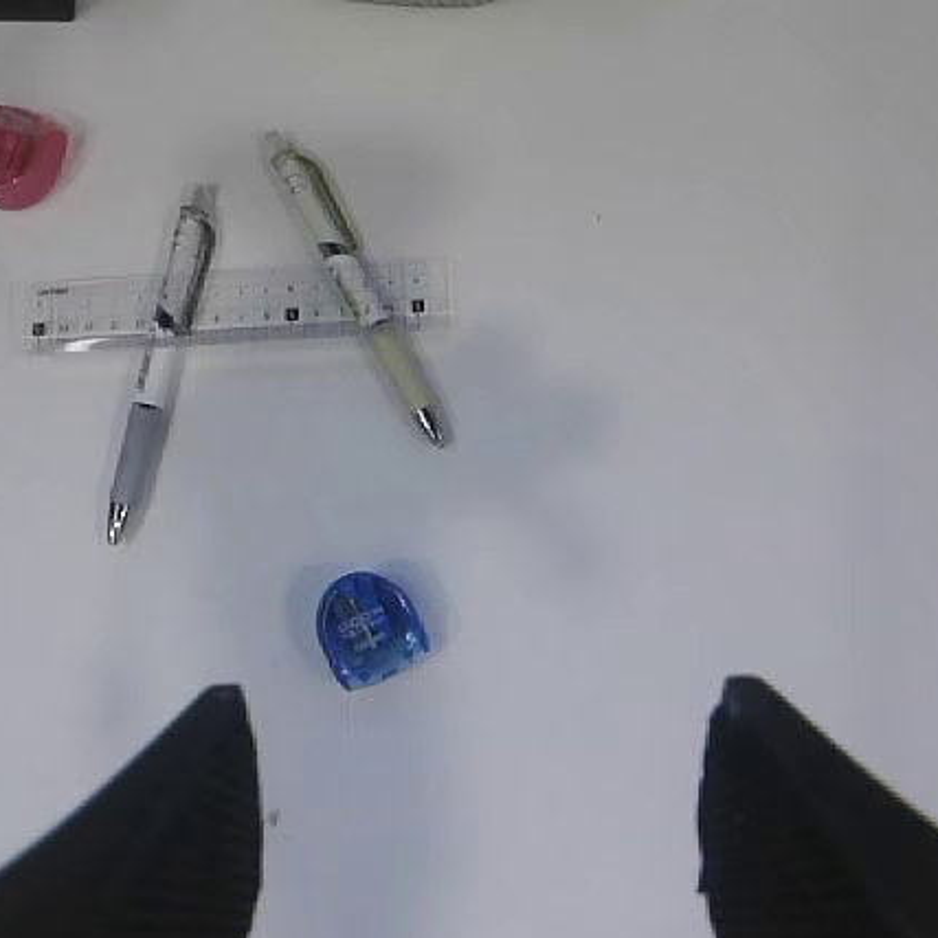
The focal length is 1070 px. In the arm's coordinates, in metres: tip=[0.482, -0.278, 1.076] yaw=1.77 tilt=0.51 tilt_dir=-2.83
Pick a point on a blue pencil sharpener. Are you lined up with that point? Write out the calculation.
Blue pencil sharpener: at (374, 635)
Where the gripper would land: (507, 612)
Gap right in the image ≈ -0.048 m
Gap up in the image ≈ -0.008 m
Image right, in the arm's axes = (cos(yaw), sin(yaw)) = (cos(1.77), sin(1.77)) = (-0.198, 0.980)
Image up, in the arm's axes = (-sin(yaw), cos(yaw)) = (-0.980, -0.198)
Move = gap right * image right + gap up * image up = -0.048 * (-0.198, 0.980) + (-0.008) * (-0.980, -0.198) = (0.017, -0.045) m
Target = tip + move = (0.482, -0.278) + (0.017, -0.045) = (0.499, -0.323) m
Length of the move = sqrt(0.017^2 + (-0.045)^2) = 0.048 m
Lined up (within 0.02 m)? 0.048 >= 0.02, so no
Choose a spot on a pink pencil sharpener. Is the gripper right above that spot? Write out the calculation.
Pink pencil sharpener: at (12, 148)
Where the gripper would land: (507, 612)
Gap right in the image ≈ -0.195 m
Gap up in the image ≈ 0.186 m
Image right, in the arm's axes = (cos(yaw), sin(yaw)) = (cos(1.77), sin(1.77)) = (-0.198, 0.980)
Image up, in the arm's axes = (-sin(yaw), cos(yaw)) = (-0.980, -0.198)
Move = gap right * image right + gap up * image up = -0.195 * (-0.198, 0.980) + 0.186 * (-0.980, -0.198) = (-0.144, -0.228) m
Target = tip + move = (0.482, -0.278) + (-0.144, -0.228) = (0.338, -0.506) m
Length of the move = sqrt((-0.144)^2 + (-0.228)^2) = 0.270 m
Lined up (within 0.02 m)? 0.270 >= 0.02, so no
